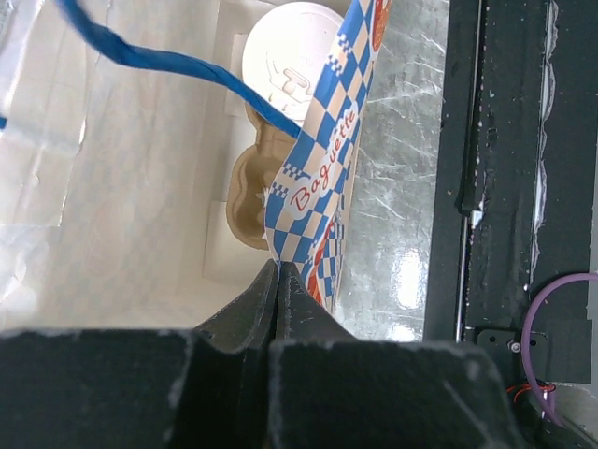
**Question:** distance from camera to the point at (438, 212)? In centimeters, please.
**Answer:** 39.2 centimeters

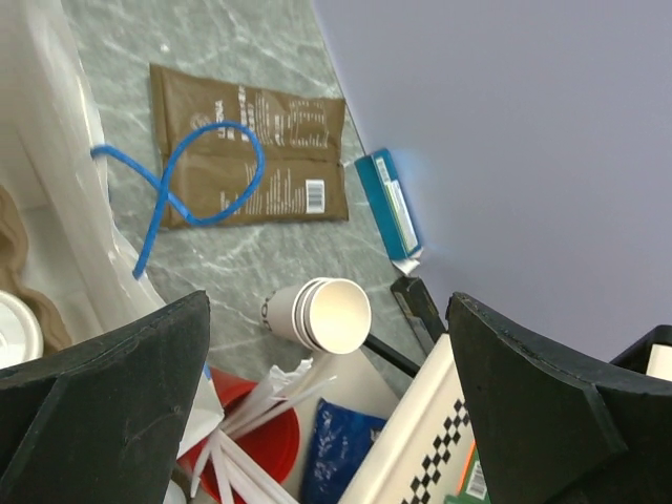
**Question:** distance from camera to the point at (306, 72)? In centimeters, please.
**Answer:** 65.5 centimeters

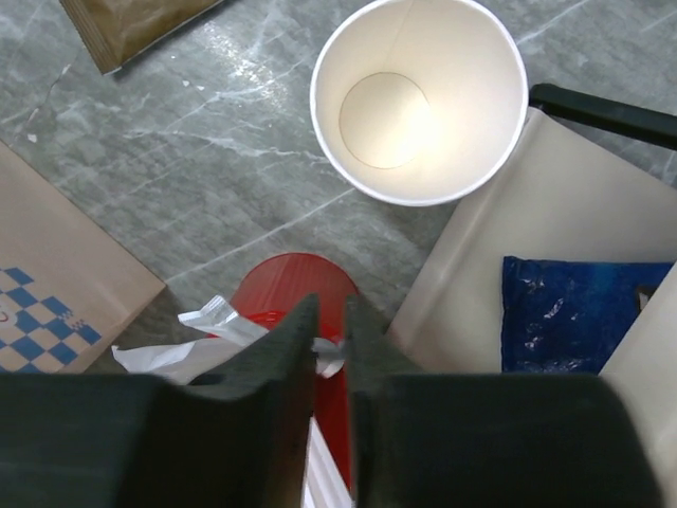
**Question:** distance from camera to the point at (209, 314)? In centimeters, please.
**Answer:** 12.0 centimeters

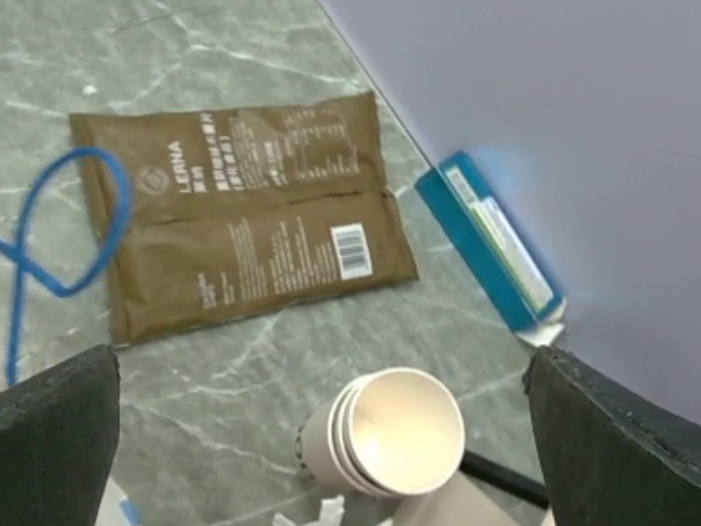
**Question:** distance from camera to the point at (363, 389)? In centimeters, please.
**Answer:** 48.1 centimeters

